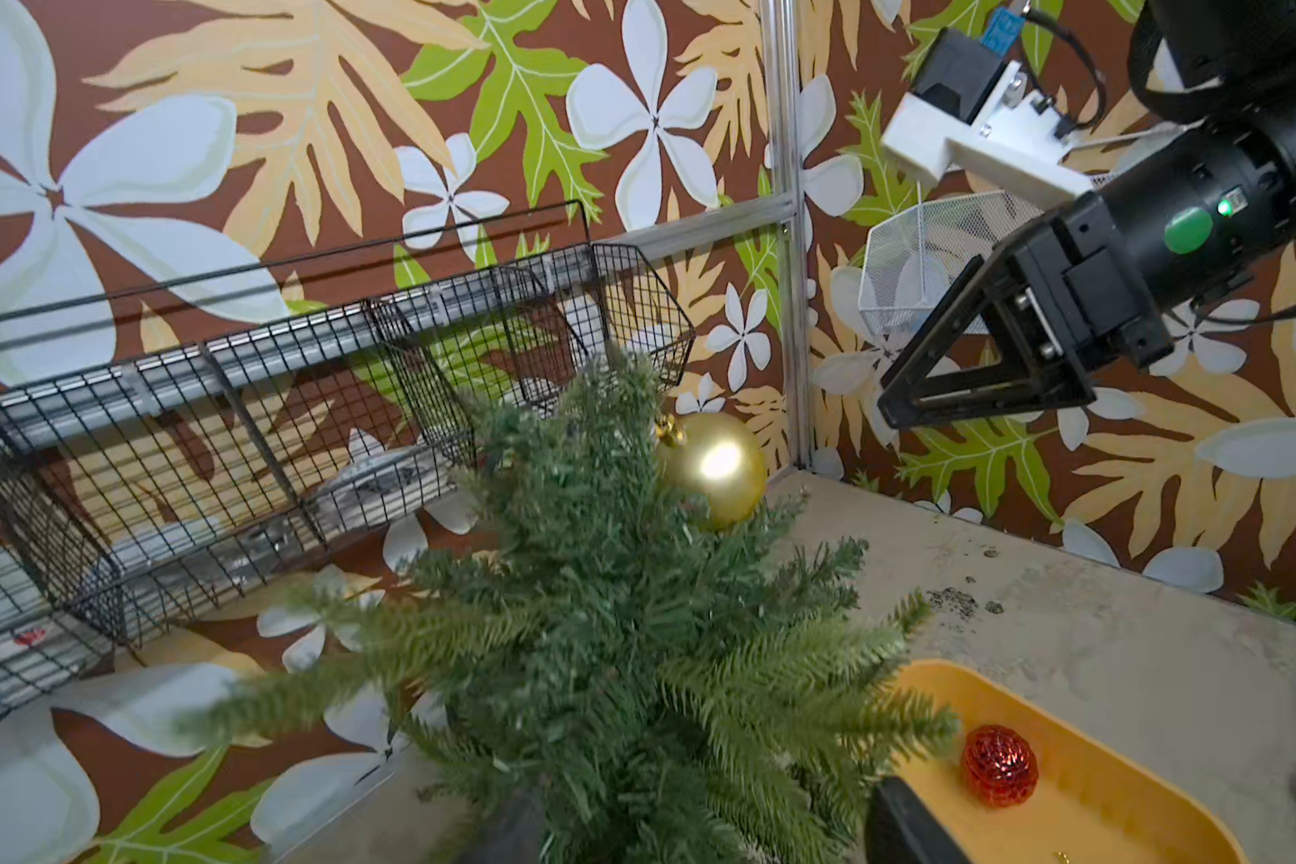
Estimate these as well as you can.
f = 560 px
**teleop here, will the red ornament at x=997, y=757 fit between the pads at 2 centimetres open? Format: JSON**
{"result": false}

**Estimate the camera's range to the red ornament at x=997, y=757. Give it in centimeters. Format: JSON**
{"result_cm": 43.4}

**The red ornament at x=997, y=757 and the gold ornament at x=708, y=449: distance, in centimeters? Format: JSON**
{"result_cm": 35.4}

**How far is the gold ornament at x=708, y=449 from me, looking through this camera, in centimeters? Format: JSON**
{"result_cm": 25.9}

